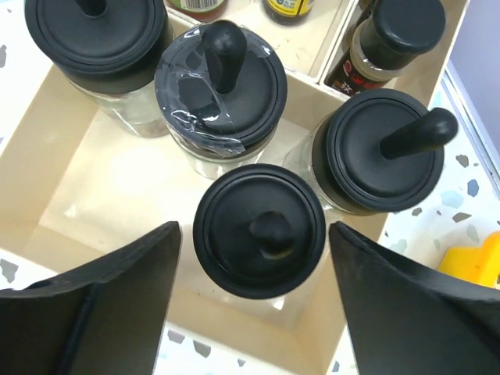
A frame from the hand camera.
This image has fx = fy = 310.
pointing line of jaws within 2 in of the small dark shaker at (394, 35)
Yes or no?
no
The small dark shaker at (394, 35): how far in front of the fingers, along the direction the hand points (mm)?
Roughly 85 mm ahead of the tips.
